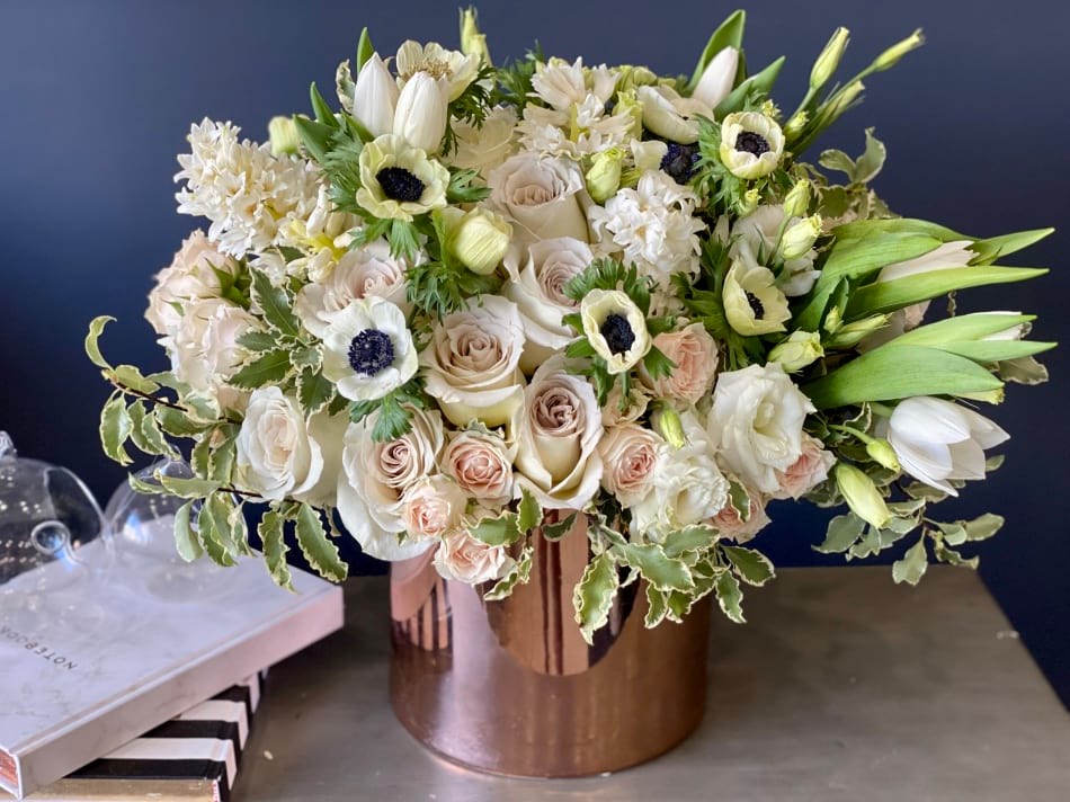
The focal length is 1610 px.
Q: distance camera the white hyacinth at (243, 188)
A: 73.7 centimeters
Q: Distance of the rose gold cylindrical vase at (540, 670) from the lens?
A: 84.1 centimeters
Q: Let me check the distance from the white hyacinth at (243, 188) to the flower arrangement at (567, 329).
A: 16.1 centimeters
